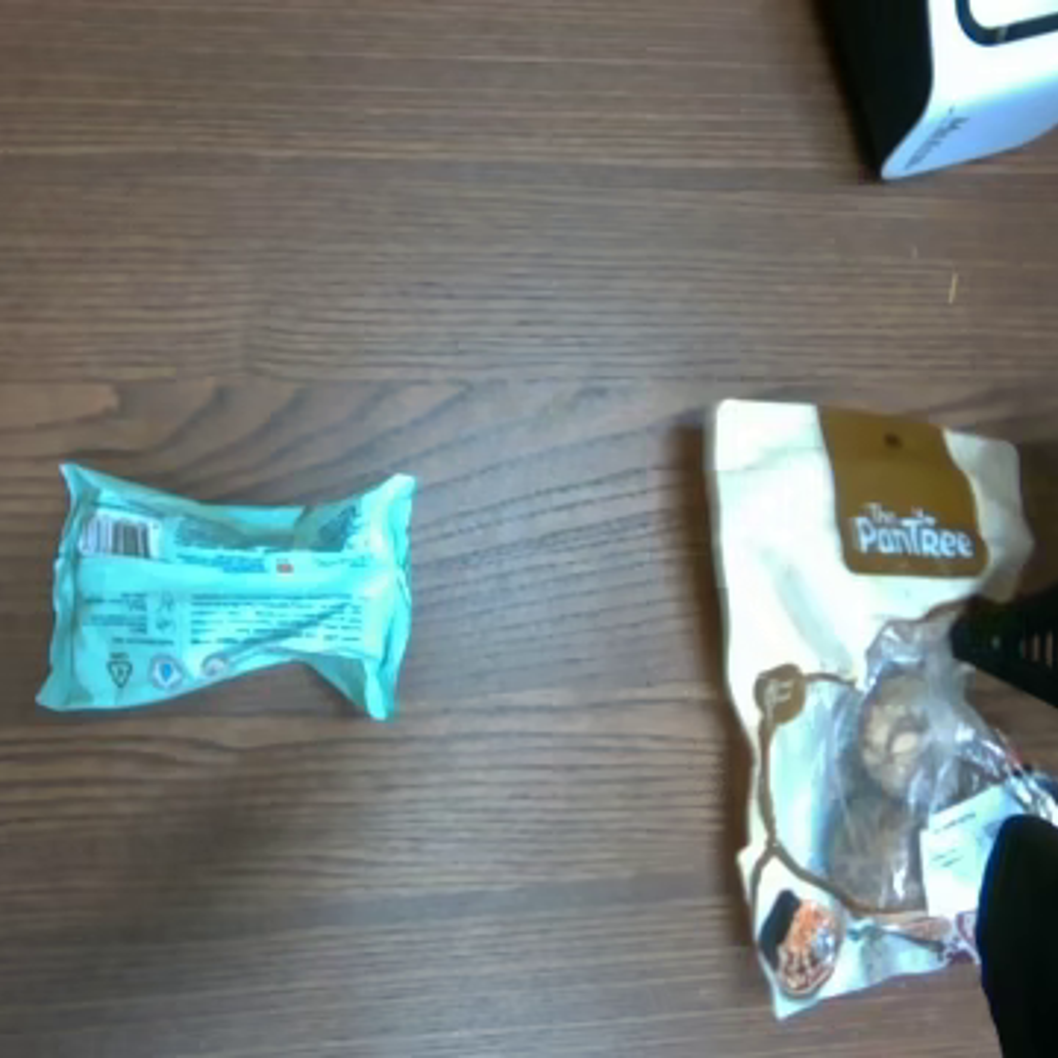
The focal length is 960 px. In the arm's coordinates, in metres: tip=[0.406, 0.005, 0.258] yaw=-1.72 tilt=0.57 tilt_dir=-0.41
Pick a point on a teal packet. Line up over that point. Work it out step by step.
Teal packet: pixel (224, 592)
Where the gripper would land: (349, 695)
Offset right in the image ≈ -0.043 m
Offset up in the image ≈ 0.035 m
Image right, in the arm's axes = (cos(yaw), sin(yaw)) = (cos(-1.72), sin(-1.72)) = (-0.149, -0.989)
Image up, in the arm's axes = (-sin(yaw), cos(yaw)) = (0.989, -0.149)
Move = offset right * image right + offset up * image up = -0.043 * (-0.149, -0.989) + 0.035 * (0.989, -0.149) = (0.041, 0.037) m
Goal = tip + move = (0.406, 0.005) + (0.041, 0.037) = (0.447, 0.042) m
Distance to move = sqrt(0.041^2 + 0.037^2) = 0.055 m
Lined up already (within 0.02 m)? 0.055 >= 0.02, so no
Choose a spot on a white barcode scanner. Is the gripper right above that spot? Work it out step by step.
White barcode scanner: pixel (980, 69)
Where the gripper would land: (349, 695)
Offset right in the image ≈ 0.223 m
Offset up in the image ≈ 0.229 m
Image right, in the arm's axes = (cos(yaw), sin(yaw)) = (cos(-1.72), sin(-1.72)) = (-0.149, -0.989)
Image up, in the arm's axes = (-sin(yaw), cos(yaw)) = (0.989, -0.149)
Move = offset right * image right + offset up * image up = 0.223 * (-0.149, -0.989) + 0.229 * (0.989, -0.149) = (0.193, -0.255) m
Goal = tip + move = (0.406, 0.005) + (0.193, -0.255) = (0.599, -0.250) m
Distance to move = sqrt(0.193^2 + (-0.255)^2) = 0.320 m
Lined up (within 0.02 m)? 0.320 >= 0.02, so no
